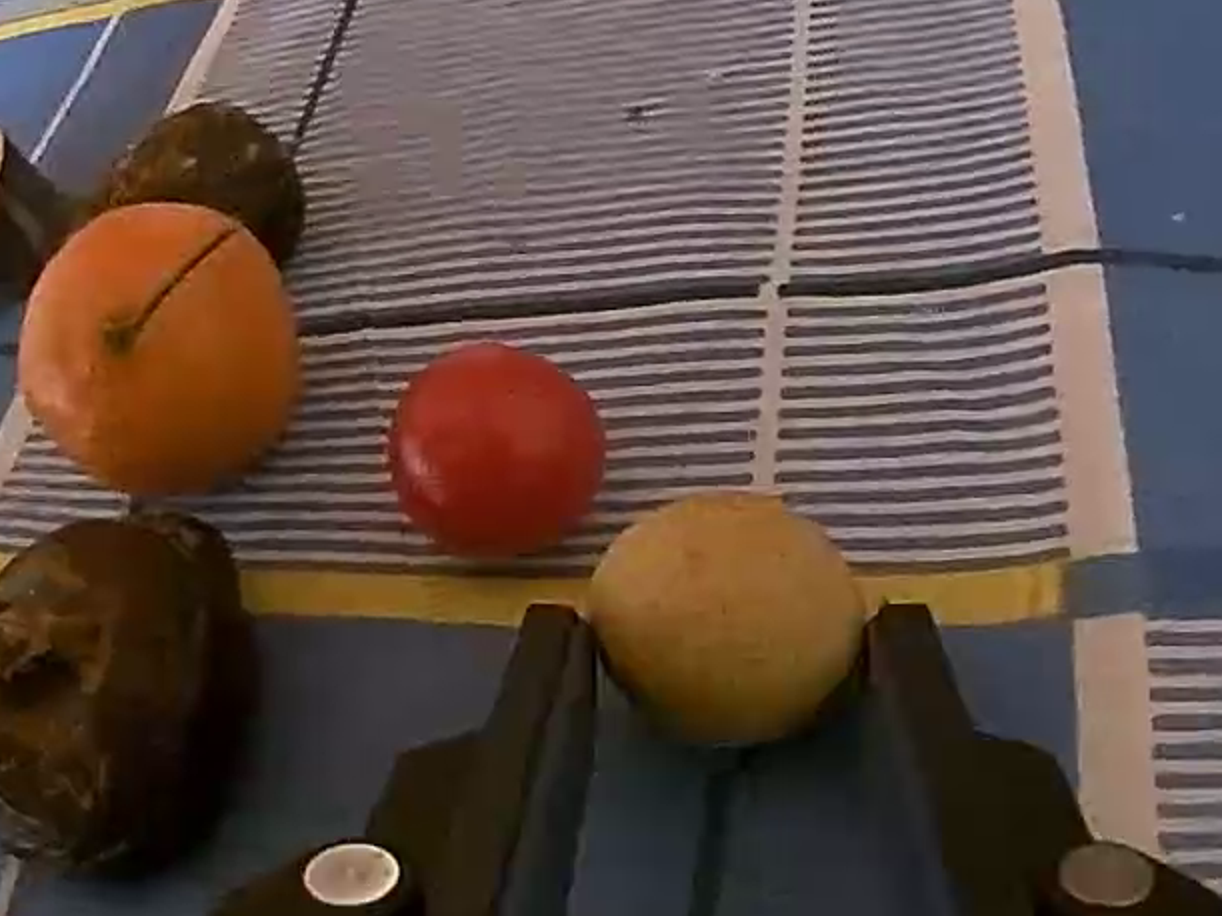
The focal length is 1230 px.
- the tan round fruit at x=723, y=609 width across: 1 inch
